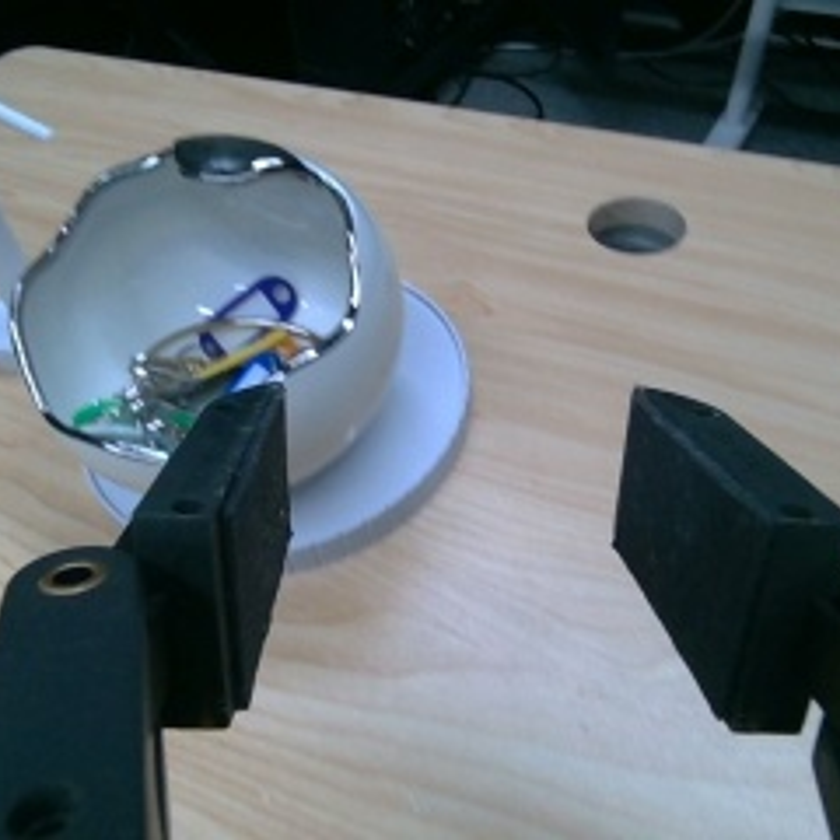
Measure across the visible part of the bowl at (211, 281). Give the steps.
True size ≈ 13.6 cm
Opposite edges: (11, 320), (399, 302)
Size in the image = √((399 - 11)² + (320 - 302)²) = 388 px
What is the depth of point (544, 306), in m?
0.36
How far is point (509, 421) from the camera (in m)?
0.32
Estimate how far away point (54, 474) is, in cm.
32.8
